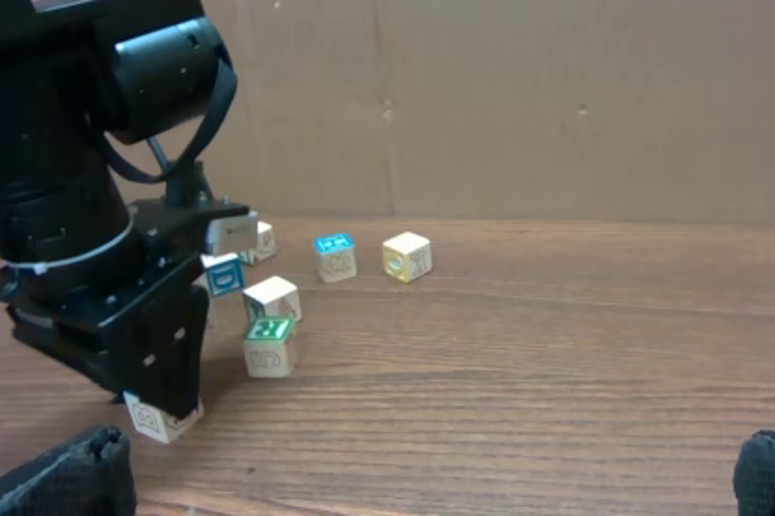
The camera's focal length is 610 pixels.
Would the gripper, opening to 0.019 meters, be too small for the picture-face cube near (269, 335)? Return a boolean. true
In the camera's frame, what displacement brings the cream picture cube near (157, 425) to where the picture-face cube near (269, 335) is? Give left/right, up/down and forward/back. right: 0.053 meters, up: 0.046 meters and forward: 0.048 meters
